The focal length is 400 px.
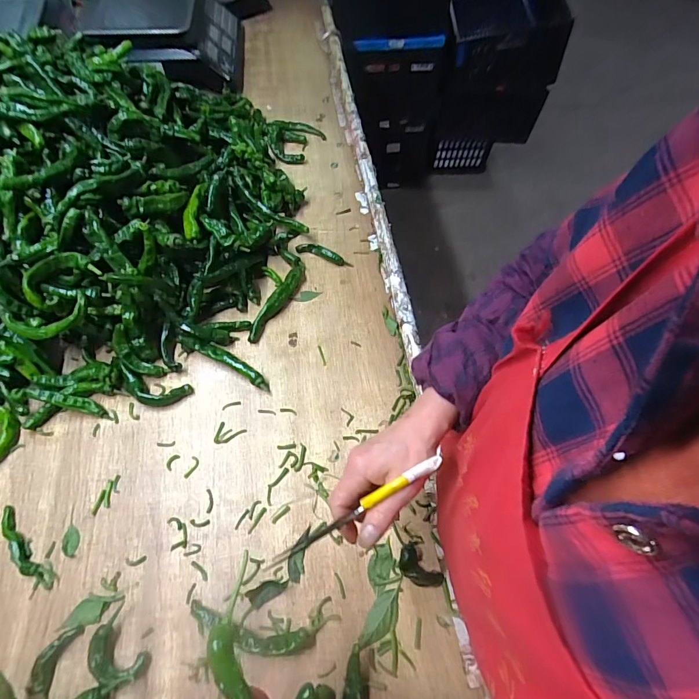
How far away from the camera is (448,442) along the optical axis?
41.7 centimetres

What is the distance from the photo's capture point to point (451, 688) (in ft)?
1.410

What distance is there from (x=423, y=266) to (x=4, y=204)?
1.511 metres

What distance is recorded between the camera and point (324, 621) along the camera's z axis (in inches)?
17.95

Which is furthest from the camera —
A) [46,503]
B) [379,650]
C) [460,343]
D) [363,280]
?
[363,280]

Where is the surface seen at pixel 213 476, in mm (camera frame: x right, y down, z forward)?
(-182, 170, 536)

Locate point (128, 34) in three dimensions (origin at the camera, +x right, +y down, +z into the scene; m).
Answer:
(-0.519, -0.741, 0.944)

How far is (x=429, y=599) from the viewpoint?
0.467 meters

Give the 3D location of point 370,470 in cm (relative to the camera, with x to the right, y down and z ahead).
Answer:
(1.8, 10.6, 35.1)

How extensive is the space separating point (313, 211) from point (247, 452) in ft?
1.575

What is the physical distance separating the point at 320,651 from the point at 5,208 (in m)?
0.677

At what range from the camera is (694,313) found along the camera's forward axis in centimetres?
13.9

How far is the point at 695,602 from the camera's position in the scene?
0.147 metres

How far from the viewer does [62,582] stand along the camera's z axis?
47.7 centimetres

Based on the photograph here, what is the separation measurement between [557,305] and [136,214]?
57.2 centimetres

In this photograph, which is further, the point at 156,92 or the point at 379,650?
the point at 156,92

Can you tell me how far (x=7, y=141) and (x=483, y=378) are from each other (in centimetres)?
69.7

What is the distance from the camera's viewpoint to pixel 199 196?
0.663 meters

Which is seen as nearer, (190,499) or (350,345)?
(190,499)

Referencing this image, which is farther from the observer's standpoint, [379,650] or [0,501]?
[0,501]

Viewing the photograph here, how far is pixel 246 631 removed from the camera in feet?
1.467

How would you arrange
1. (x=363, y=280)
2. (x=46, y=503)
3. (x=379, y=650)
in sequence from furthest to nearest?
(x=363, y=280)
(x=46, y=503)
(x=379, y=650)

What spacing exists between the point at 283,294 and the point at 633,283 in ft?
1.690
